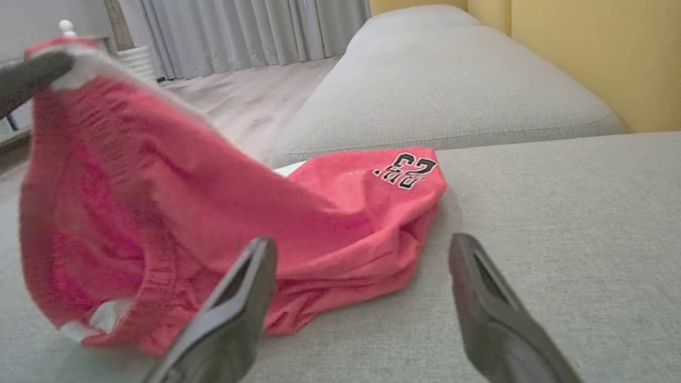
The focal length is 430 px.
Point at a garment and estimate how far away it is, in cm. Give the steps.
Position in the image: (150, 200)
Edges: (27, 174), (396, 290)
Apparent size = sqrt((396 - 27)^2 + (290 - 174)^2) = 387 px
Physical size: about 20.5 cm
Distance from the camera = focal length * physical size / apparent size = 430 * 20.5 / 387 = 22.8 cm
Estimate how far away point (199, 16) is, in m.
3.678
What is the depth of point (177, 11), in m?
3.678
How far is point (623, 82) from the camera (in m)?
0.661
